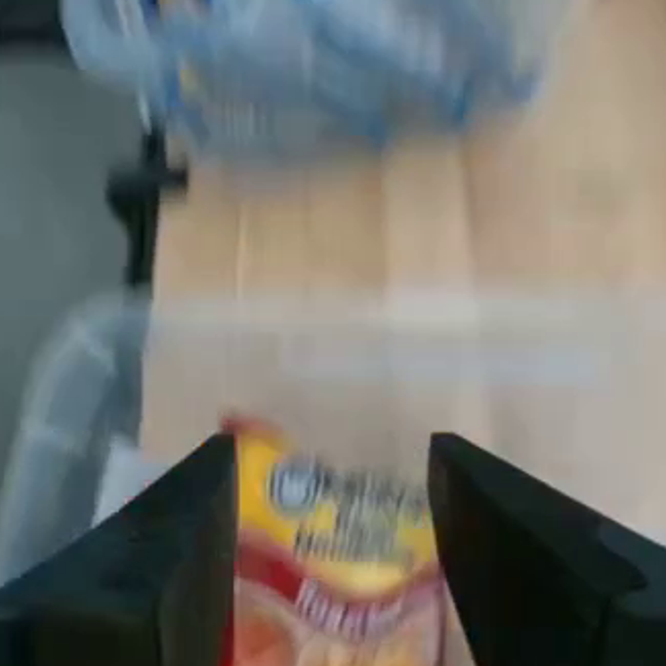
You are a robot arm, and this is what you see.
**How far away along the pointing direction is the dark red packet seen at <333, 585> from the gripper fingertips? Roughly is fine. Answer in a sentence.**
Ignoring sideways offset, the dark red packet seen at <333, 585> is ahead of the fingertips along the gripper's pointing direction by 8 centimeters.

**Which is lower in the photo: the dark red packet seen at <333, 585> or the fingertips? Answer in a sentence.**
In the photo, the dark red packet seen at <333, 585> appears lower than the fingertips.

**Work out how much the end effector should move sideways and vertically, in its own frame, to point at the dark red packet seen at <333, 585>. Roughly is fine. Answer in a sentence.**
The alignment correction needed for the dark red packet seen at <333, 585> in the end effector's frame is 1 centimeter right and 10 centimeters down.

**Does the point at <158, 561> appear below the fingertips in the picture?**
Yes.

